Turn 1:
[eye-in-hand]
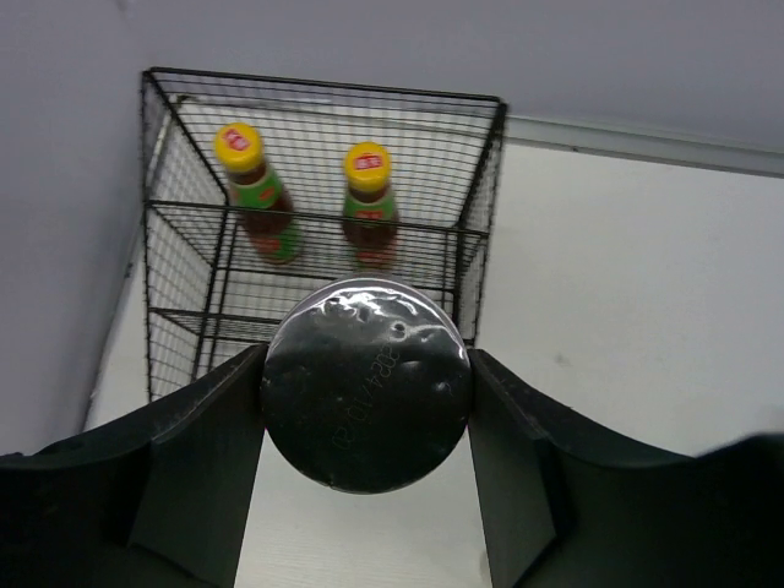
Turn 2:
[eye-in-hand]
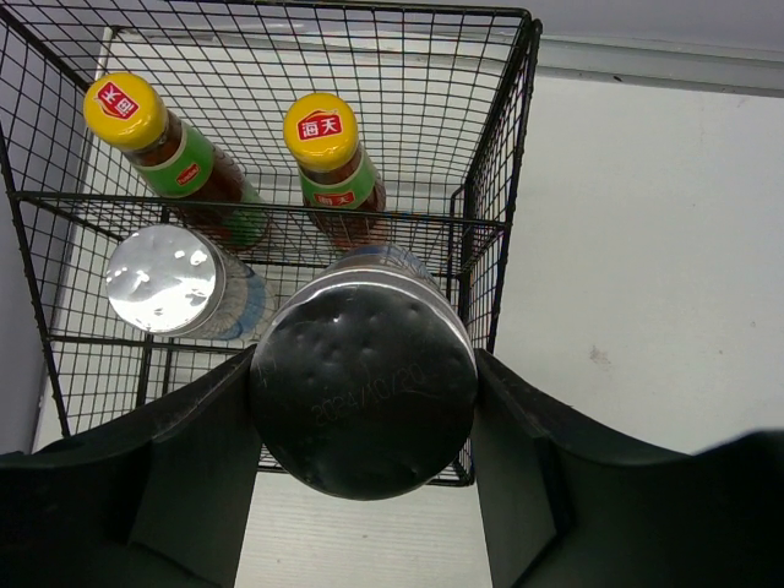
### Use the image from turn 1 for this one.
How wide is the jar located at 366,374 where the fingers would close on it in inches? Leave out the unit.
2.2

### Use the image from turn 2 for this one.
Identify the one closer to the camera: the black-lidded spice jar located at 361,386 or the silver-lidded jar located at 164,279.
black-lidded spice jar

